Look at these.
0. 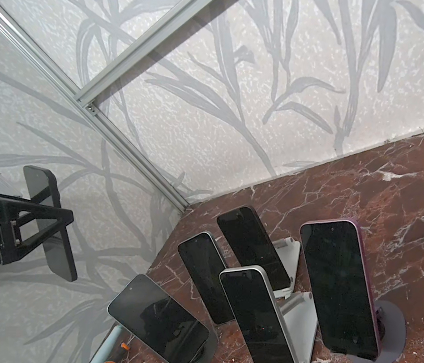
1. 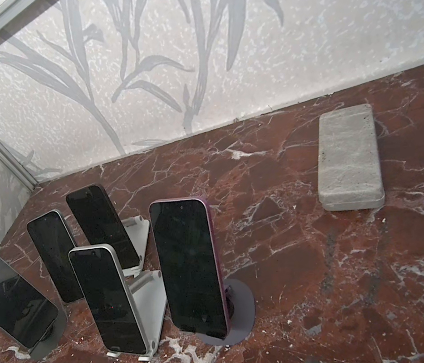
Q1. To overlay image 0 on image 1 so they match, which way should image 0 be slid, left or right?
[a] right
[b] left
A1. b

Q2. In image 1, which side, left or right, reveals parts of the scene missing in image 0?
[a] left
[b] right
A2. b

